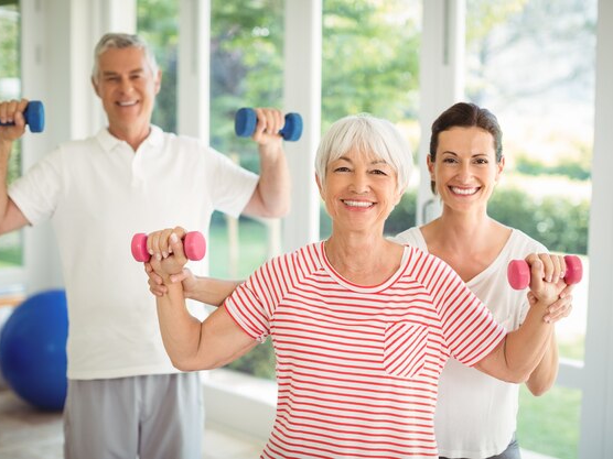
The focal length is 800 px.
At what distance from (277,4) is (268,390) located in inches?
79.9

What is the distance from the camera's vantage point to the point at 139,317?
7.67ft

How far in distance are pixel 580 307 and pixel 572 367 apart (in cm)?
217

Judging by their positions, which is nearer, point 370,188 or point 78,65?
point 370,188

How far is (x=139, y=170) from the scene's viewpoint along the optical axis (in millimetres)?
2367

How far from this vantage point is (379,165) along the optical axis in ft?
5.10

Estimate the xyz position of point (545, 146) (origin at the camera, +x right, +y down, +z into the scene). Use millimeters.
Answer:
(1509, -523, 5058)

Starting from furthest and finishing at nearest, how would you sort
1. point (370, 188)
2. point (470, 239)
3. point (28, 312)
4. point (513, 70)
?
point (513, 70), point (28, 312), point (470, 239), point (370, 188)

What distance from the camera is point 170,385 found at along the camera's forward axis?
2.36 meters

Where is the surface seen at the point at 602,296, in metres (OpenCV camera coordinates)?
(0.96, 0.22, 2.60)

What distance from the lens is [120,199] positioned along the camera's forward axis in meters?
2.33

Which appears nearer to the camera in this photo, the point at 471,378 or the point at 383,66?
the point at 471,378

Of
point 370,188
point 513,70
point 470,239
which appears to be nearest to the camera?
point 370,188

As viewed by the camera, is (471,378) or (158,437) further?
(158,437)

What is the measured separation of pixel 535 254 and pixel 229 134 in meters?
3.38

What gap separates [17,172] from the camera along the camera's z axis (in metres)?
4.82

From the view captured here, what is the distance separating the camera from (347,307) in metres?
1.53

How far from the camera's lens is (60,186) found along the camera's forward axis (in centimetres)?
238

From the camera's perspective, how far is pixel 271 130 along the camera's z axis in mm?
2311

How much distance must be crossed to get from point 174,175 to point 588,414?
1569 millimetres

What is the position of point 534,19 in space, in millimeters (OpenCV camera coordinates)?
(1350, -1249, 4747)

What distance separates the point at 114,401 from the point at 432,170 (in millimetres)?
1153

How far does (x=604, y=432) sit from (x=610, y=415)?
6 cm
